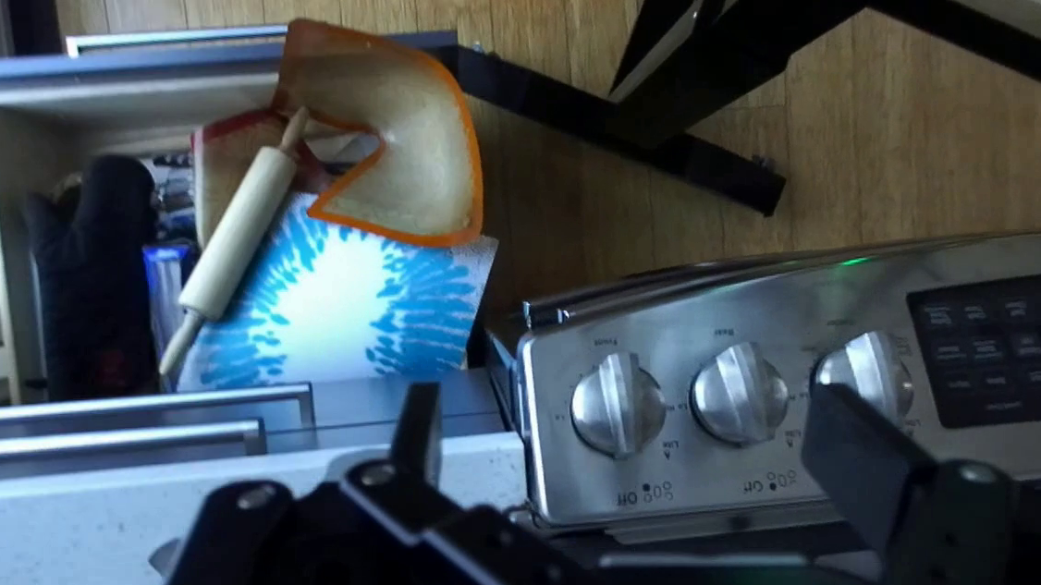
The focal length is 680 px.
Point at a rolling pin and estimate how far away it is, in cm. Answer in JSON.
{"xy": [238, 231], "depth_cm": 96.6}
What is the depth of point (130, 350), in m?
1.005
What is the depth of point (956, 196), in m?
1.330
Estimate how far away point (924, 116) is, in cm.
130.9
